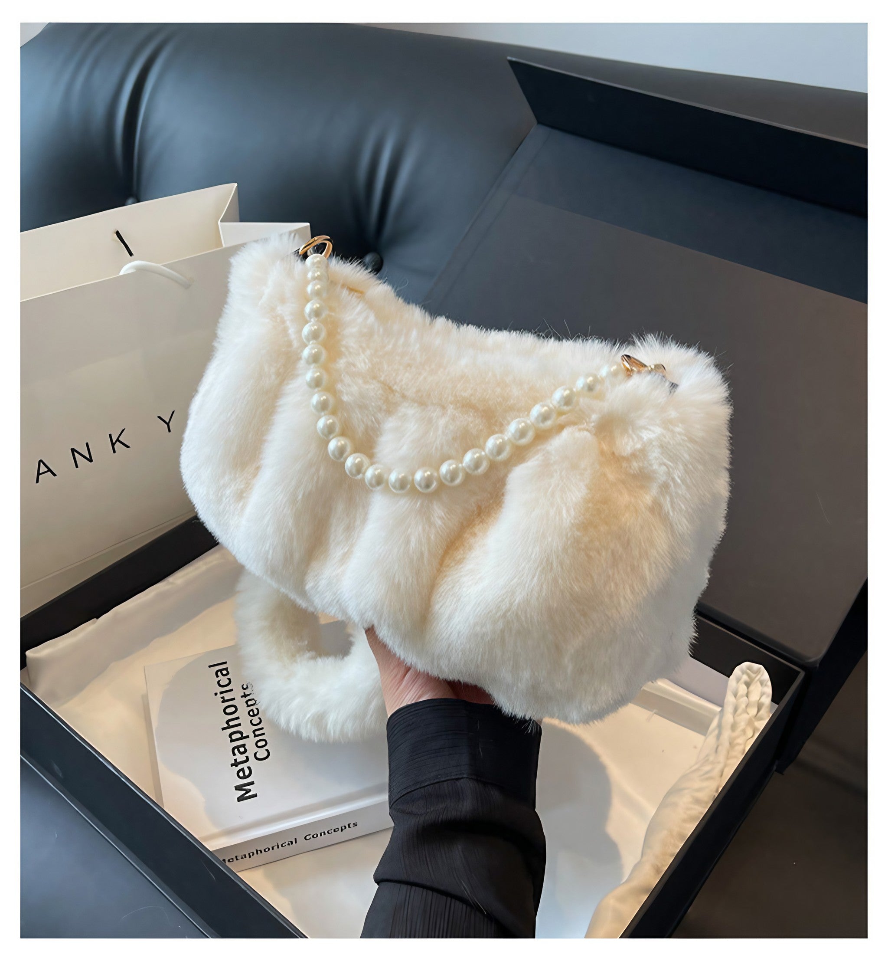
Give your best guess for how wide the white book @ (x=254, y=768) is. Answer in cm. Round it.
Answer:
Around 15 centimetres across.
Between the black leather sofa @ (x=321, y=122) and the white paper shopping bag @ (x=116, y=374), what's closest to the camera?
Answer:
Should be the white paper shopping bag.
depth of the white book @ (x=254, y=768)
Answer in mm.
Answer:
Around 599 millimetres.
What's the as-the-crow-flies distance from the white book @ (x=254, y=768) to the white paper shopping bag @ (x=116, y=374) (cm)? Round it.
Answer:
Close to 26 centimetres.
